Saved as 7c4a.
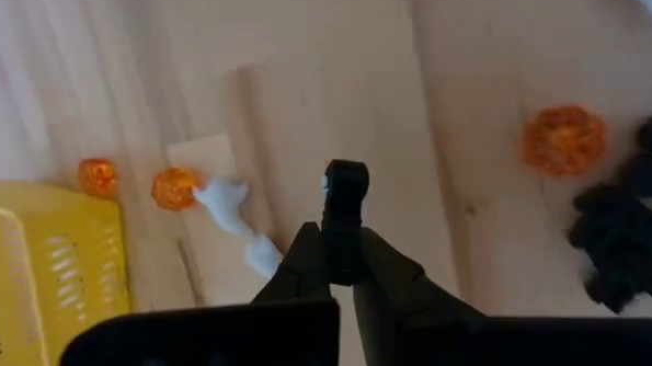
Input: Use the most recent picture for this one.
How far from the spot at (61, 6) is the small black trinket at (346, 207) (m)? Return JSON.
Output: {"estimate_m": 0.205}
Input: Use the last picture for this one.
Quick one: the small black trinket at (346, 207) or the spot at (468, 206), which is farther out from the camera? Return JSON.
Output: {"estimate": "spot at (468, 206)"}
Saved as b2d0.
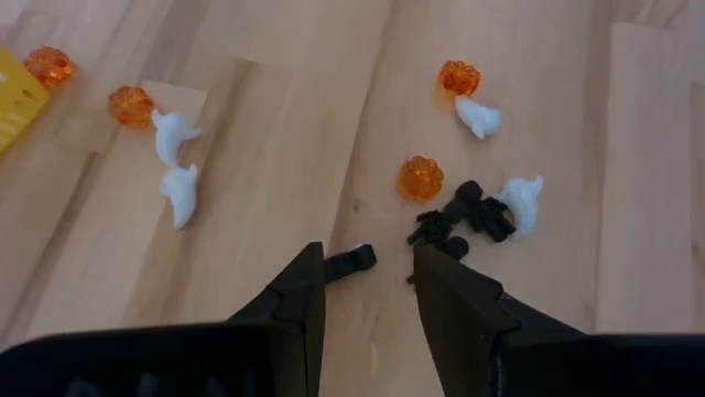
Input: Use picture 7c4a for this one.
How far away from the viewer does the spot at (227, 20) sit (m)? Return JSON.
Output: {"estimate_m": 0.155}
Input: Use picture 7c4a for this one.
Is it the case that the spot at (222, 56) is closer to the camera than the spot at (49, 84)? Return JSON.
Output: {"estimate": true}
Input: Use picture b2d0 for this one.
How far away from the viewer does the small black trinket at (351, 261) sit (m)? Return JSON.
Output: {"estimate_m": 0.174}
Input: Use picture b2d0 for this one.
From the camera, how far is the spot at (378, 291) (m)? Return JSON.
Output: {"estimate_m": 0.179}
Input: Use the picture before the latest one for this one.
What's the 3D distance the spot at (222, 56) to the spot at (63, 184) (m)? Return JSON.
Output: {"estimate_m": 0.153}
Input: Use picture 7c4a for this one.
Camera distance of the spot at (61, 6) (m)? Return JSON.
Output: {"estimate_m": 0.193}
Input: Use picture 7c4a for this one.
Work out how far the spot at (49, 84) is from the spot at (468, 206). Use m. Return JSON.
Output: {"estimate_m": 0.242}
